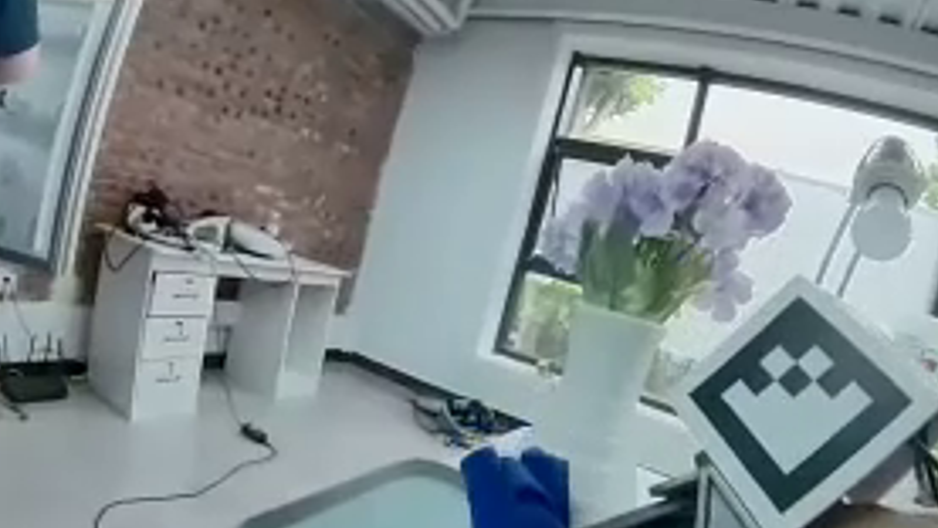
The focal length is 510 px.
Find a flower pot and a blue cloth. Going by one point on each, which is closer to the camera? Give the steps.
Flower pot: at (607, 350), depth ~ 28.5 cm
Blue cloth: at (519, 499), depth ~ 23.3 cm
Compare the depths: 23.3 < 28.5
Closer: blue cloth
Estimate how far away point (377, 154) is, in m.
3.569
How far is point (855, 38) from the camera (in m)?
2.366
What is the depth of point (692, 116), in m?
3.077
